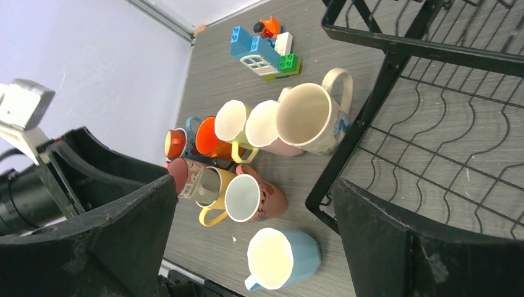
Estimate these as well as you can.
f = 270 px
Does the end effector need a leftward or rightward shift to align with the light blue cup near [304, 245]?
right
How far does the arm still need to advance before the fingertips are even with the light blue cup near [304, 245]?
66 millimetres
